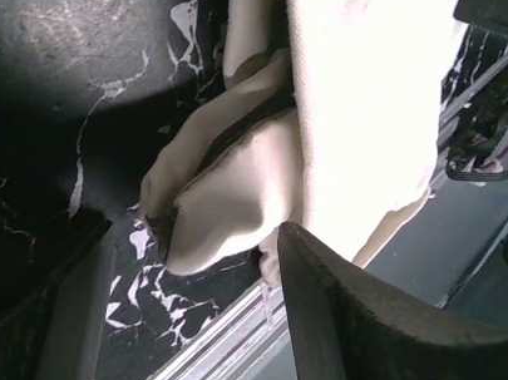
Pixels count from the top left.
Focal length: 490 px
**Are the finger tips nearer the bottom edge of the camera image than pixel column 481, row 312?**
No.

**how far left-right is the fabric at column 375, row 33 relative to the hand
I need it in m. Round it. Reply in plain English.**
Measured sideways from the fingers, the position of the fabric at column 375, row 33 is 0.06 m to the right.

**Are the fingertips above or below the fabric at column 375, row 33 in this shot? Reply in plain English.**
The fingertips appear below the fabric at column 375, row 33 in the shot.

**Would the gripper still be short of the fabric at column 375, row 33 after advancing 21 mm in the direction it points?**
Yes

